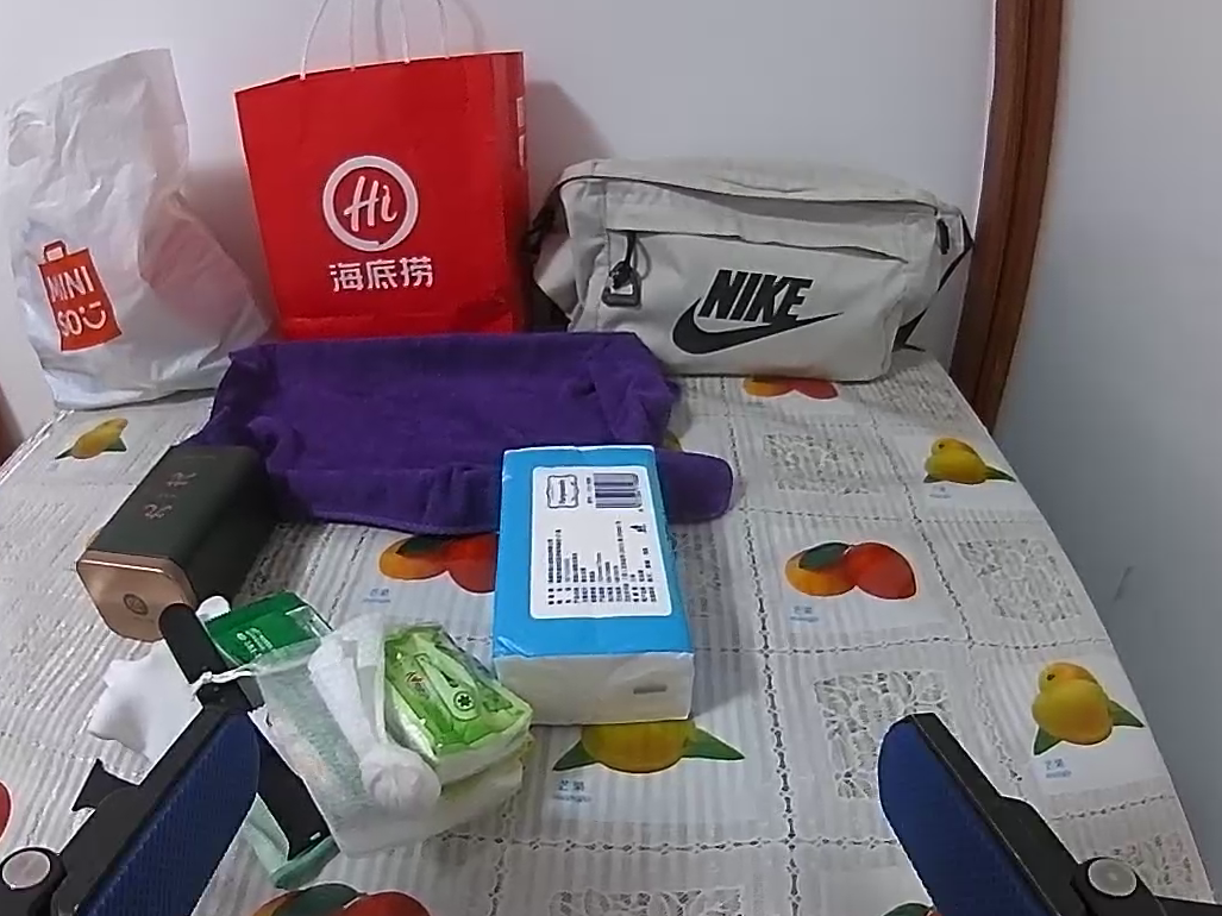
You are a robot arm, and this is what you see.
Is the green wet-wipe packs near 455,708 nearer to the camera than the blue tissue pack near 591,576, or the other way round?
The green wet-wipe packs is closest.
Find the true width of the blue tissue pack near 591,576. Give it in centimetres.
Around 8.8 centimetres across.
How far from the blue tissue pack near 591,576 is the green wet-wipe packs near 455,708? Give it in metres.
It comes to 0.094 metres.
